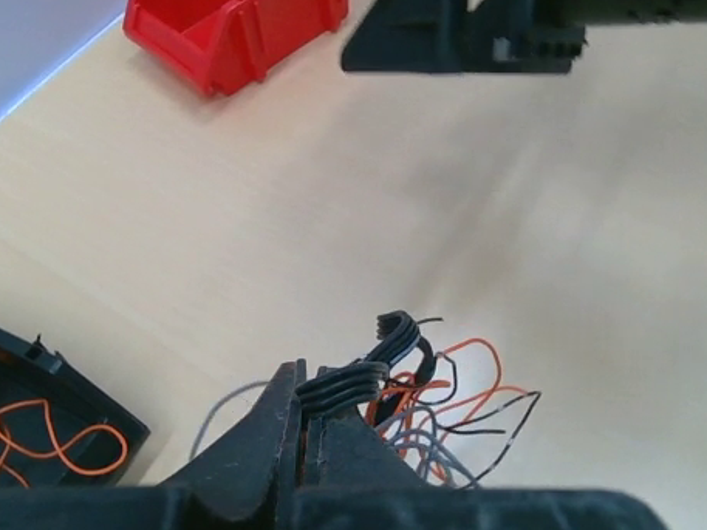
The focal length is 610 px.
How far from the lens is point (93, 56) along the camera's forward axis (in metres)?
0.566

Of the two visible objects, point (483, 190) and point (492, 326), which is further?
point (483, 190)

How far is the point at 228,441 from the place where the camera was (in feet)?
0.307

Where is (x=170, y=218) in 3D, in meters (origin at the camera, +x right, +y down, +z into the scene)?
(-0.137, -0.034, 0.455)

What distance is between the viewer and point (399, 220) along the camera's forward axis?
44.4cm

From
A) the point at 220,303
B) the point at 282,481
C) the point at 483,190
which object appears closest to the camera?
the point at 282,481

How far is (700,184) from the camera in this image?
449 millimetres

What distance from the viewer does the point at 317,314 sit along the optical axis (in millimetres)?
404

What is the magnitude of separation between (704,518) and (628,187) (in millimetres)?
233

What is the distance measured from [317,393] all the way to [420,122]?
408 millimetres

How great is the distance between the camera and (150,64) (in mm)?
555

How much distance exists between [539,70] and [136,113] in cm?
34.5

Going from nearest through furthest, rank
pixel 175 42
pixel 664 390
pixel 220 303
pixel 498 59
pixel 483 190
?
pixel 498 59 < pixel 664 390 < pixel 220 303 < pixel 483 190 < pixel 175 42

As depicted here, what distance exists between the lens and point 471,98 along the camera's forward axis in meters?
0.509

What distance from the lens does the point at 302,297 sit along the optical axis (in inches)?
16.21

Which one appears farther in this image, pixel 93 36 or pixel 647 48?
pixel 93 36

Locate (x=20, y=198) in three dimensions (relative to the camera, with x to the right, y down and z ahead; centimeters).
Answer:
(-26.3, -5.3, 47.4)

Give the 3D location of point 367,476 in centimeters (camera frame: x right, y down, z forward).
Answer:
(0.2, 2.8, 7.8)

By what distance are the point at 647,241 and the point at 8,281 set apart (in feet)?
1.492

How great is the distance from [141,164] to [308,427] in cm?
43.4

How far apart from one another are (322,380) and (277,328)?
0.278m

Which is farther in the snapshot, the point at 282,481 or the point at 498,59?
the point at 498,59

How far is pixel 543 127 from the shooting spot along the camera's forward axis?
48.7 centimetres
